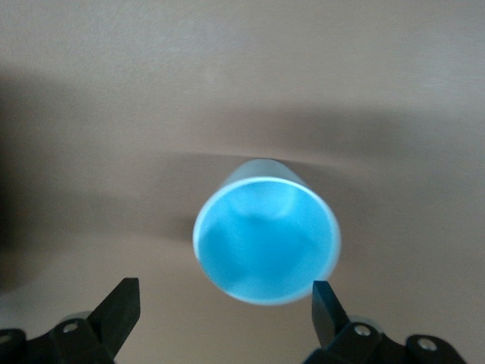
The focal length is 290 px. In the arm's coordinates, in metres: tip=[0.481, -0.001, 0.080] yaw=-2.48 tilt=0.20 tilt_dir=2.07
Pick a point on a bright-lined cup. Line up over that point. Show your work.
Bright-lined cup: at (267, 234)
Going straight down, the gripper lands at: (228, 282)
Offset right in the picture: about 0.026 m
Offset up in the picture: about 0.004 m
Picture right, in the arm's axes = (cos(yaw), sin(yaw)) = (cos(-2.48), sin(-2.48)) = (-0.789, -0.614)
Picture up, in the arm's axes = (-sin(yaw), cos(yaw)) = (0.614, -0.789)
Move = offset right * picture right + offset up * picture up = 0.026 * (-0.789, -0.614) + 0.004 * (0.614, -0.789) = (-0.018, -0.019) m
New position = tip + move = (0.481, -0.001) + (-0.018, -0.019) = (0.463, -0.020) m
Length of the move = sqrt((-0.018)^2 + (-0.019)^2) = 0.026 m
Lined up to begin with (within 0.02 m)? 0.026 >= 0.02, so no
